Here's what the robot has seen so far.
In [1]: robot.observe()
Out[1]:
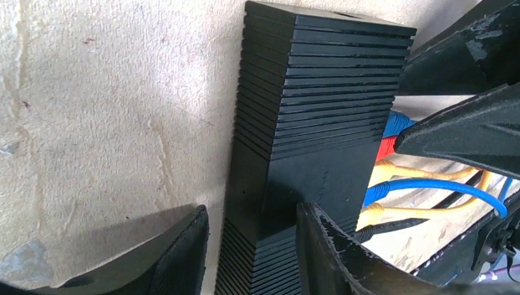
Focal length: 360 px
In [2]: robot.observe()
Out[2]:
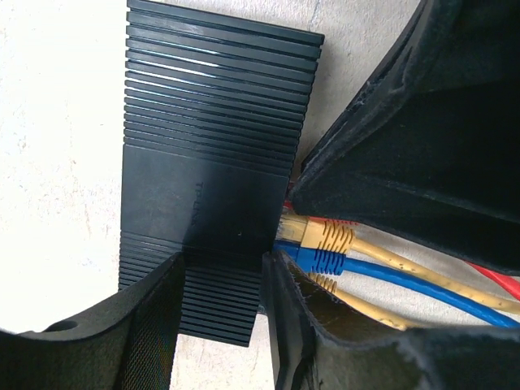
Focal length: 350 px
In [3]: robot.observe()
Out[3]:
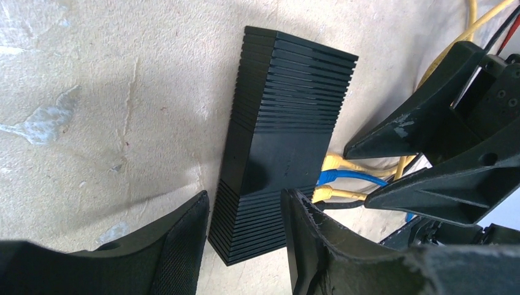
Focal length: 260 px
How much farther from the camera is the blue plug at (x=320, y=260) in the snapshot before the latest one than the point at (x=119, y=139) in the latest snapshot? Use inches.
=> 1.2 inches
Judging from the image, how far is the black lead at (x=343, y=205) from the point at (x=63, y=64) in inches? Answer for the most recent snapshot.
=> Approximately 9.7 inches
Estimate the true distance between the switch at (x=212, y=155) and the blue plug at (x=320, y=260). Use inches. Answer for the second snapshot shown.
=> Approximately 2.7 inches
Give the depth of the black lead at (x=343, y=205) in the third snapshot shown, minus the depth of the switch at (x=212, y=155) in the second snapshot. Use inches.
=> 5.4 inches
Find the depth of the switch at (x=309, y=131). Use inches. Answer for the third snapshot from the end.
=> Approximately 5.2 inches
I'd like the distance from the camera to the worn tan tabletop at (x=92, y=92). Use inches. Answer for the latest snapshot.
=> Approximately 4.4 inches
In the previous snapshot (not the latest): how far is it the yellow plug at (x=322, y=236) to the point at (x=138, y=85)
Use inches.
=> Approximately 3.7 inches
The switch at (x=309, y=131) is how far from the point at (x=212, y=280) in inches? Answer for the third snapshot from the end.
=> Approximately 3.7 inches
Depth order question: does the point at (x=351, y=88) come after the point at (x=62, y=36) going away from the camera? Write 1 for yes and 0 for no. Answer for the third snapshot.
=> 1
